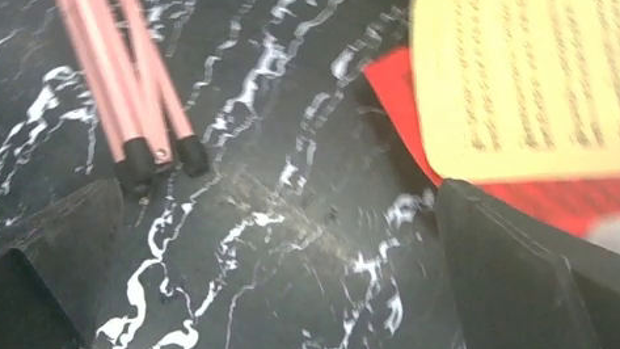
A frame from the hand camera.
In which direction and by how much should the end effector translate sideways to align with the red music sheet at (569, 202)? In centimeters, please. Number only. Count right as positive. 20.0
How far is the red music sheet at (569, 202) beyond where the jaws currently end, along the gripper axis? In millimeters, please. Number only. 123
